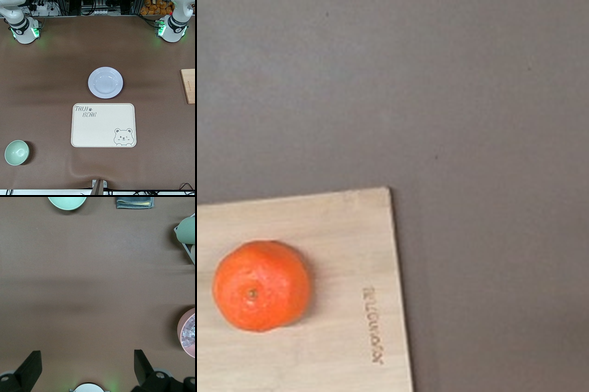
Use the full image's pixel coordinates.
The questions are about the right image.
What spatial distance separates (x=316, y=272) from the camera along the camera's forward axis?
0.621 m

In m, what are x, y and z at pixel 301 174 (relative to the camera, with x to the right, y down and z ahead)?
(-0.077, -0.017, 0.627)

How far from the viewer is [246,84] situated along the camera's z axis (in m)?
0.624

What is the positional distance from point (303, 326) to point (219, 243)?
10.1 cm

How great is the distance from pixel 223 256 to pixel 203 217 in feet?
0.121

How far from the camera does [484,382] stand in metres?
0.627

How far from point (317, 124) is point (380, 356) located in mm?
206

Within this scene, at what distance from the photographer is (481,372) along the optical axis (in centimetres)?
62.7

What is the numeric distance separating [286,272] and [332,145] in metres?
0.118

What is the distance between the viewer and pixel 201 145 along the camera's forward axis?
63.3 cm

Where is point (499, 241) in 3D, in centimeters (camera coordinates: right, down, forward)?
(9.2, 4.0, 61.5)

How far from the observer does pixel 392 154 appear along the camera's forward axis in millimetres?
617

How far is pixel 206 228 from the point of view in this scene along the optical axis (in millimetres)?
627

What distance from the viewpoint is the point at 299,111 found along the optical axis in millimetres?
622
